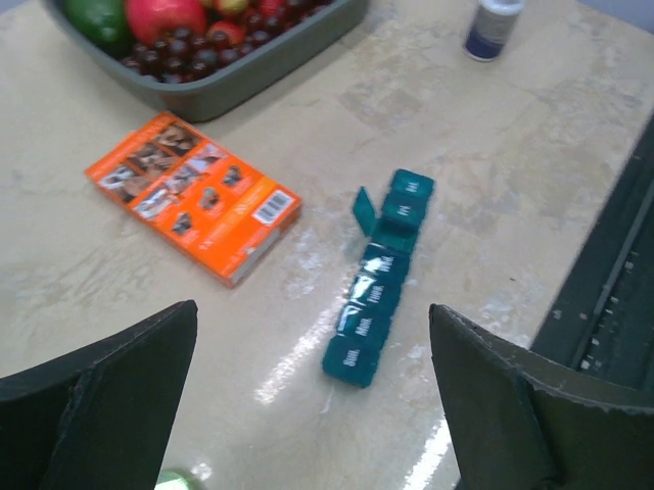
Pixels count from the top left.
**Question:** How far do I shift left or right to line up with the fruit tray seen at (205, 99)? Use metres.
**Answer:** Left by 0.113 m

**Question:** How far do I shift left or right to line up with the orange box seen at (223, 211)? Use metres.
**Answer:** Left by 0.086 m

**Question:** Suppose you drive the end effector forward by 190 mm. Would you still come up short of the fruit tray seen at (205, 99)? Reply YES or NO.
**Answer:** YES

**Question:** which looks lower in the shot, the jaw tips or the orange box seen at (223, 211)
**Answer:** The jaw tips

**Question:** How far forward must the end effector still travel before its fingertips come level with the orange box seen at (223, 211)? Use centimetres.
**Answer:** 17.2 cm

